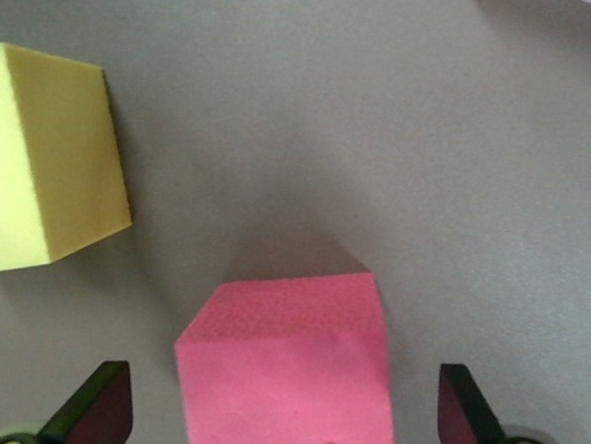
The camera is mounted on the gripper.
In the picture from the camera on the wrist, what's the up/down difference between the yellow foam cube at <3, 179> and the gripper's direction line?
Answer:
7.0 centimeters up
Figure out if the end effector must move up or down in its own image frame to point at the pink block at <281, 356>.
Answer:
up
Identify whether the yellow foam cube at <3, 179> is left or right of the gripper in the image.
Answer:
left
